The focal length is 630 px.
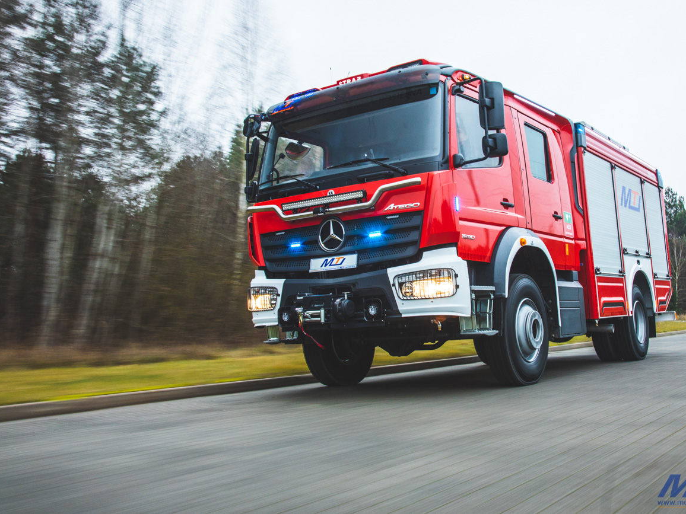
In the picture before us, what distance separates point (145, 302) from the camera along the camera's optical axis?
14.7m

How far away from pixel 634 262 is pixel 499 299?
504 cm

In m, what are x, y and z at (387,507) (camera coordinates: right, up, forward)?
(0.20, -1.13, 2.83)

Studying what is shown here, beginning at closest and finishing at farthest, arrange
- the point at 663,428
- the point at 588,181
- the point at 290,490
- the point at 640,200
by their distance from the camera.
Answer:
the point at 290,490 < the point at 663,428 < the point at 588,181 < the point at 640,200

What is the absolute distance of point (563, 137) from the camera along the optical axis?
8.84 meters

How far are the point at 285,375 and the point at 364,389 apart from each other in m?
1.49

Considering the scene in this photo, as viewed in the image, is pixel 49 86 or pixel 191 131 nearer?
pixel 49 86

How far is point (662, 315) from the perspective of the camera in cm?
1164

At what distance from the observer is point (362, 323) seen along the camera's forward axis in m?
6.33

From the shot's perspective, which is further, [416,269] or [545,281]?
[545,281]

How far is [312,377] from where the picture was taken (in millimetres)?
8657

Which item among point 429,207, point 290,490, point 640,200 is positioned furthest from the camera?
point 640,200

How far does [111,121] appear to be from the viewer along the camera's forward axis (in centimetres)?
1320

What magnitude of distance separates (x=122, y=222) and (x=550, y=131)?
990 centimetres

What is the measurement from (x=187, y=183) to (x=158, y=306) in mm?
3060

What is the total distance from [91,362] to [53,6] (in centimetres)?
675

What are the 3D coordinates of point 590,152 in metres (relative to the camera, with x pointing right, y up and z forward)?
(3.72, 1.57, 9.35)

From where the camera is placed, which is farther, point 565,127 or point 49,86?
point 49,86

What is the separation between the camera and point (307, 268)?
679cm

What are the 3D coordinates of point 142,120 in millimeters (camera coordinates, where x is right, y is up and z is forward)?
(-4373, 2973, 13745)

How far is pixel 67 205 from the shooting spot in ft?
43.4

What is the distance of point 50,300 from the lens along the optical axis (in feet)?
43.7

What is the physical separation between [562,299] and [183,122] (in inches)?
404
